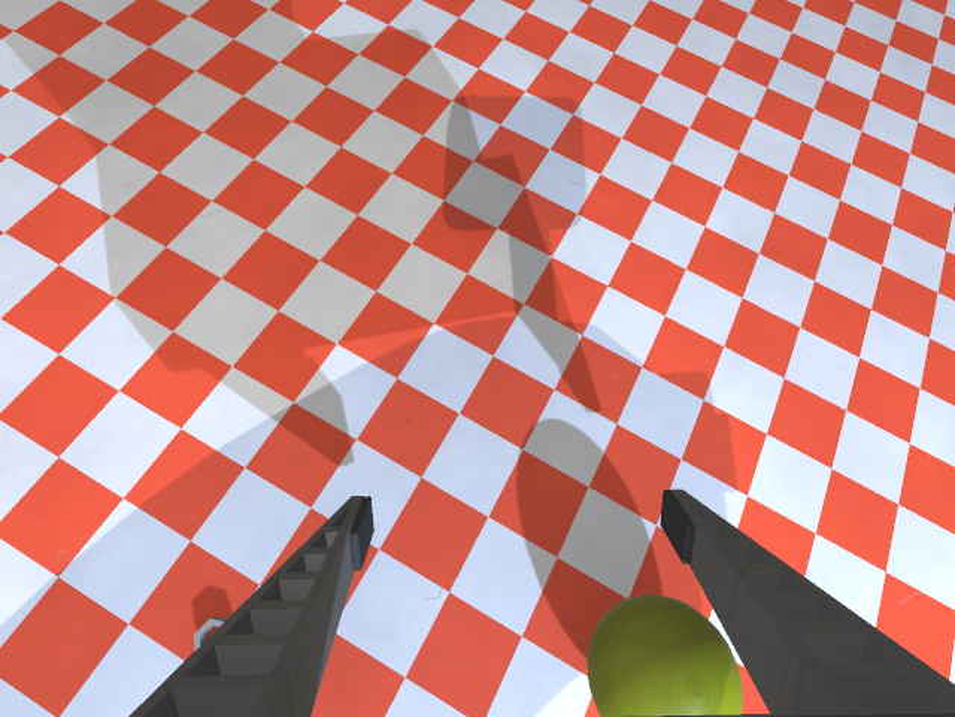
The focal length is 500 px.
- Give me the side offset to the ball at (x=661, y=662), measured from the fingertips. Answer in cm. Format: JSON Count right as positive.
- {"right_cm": 3.3}
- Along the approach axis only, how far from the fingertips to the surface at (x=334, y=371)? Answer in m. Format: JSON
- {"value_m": 0.043}
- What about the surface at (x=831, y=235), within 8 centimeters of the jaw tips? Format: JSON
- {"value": false}
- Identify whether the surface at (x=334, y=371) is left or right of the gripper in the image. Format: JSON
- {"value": "left"}
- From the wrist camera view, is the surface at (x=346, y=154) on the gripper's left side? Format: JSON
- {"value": true}
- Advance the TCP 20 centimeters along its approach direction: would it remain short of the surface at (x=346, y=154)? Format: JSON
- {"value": false}
